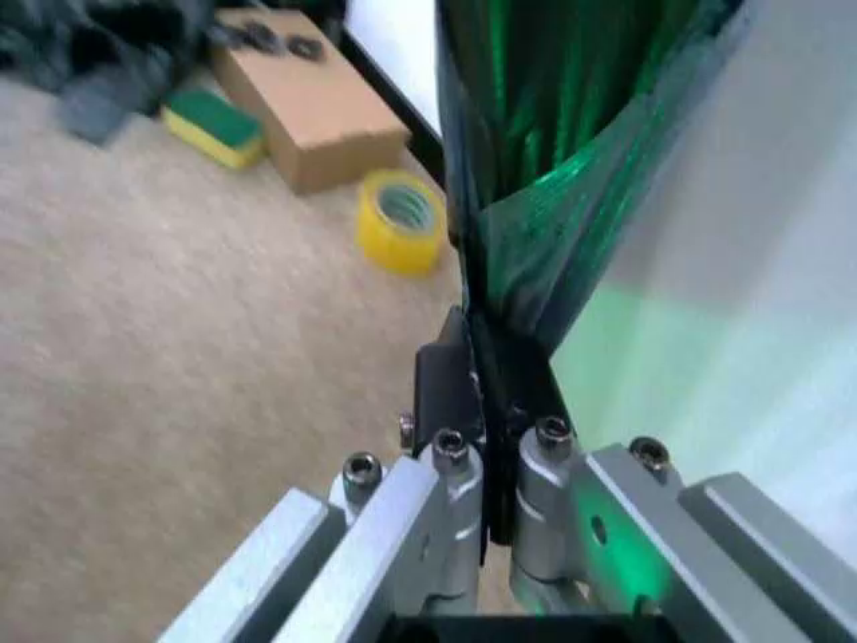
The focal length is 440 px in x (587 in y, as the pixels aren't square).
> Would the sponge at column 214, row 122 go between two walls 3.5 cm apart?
no
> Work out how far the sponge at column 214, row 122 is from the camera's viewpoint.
about 56.6 cm
